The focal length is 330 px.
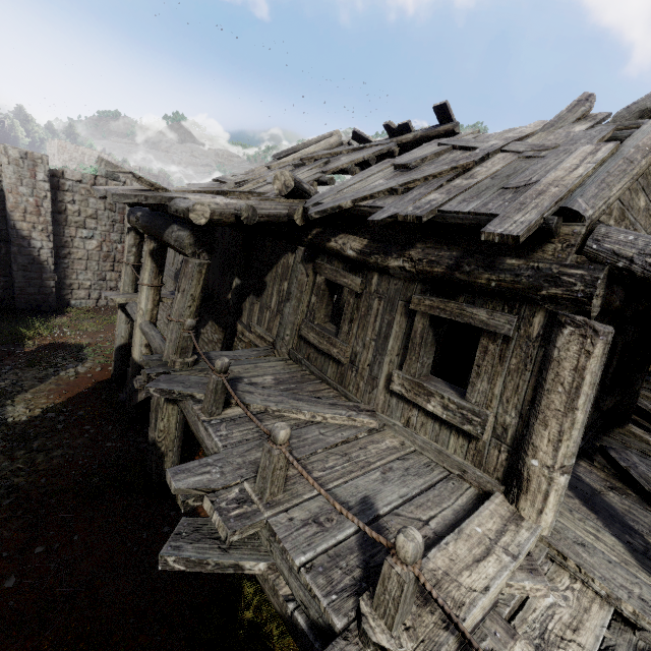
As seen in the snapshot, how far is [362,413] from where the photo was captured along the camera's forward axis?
4770 mm

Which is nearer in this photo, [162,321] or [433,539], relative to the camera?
[433,539]

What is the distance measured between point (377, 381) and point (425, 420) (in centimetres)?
92

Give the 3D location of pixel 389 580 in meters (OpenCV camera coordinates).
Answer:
(0.43, 1.73, 2.21)

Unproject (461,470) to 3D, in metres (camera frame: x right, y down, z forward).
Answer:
(1.66, 1.77, 3.98)

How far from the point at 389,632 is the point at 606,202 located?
433cm

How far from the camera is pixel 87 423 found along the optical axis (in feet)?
24.1

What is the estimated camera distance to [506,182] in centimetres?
414

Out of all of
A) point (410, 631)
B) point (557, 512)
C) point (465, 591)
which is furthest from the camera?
point (557, 512)

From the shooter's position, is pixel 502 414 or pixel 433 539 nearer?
pixel 433 539

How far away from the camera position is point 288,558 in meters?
2.74

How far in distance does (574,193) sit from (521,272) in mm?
947

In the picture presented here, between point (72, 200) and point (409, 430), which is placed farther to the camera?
point (72, 200)

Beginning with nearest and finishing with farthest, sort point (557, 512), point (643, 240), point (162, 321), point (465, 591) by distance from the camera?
point (465, 591) → point (643, 240) → point (557, 512) → point (162, 321)

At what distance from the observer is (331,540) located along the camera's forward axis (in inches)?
115

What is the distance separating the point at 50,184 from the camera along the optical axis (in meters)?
13.4

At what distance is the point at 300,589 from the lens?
262 centimetres

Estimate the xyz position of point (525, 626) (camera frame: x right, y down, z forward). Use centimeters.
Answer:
(163, 245, 265)

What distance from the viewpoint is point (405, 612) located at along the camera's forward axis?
223 centimetres

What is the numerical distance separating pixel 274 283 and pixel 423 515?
5.35 meters

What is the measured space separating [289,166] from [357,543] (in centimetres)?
918

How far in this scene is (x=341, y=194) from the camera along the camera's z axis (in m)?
5.71

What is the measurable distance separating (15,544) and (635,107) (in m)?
12.0
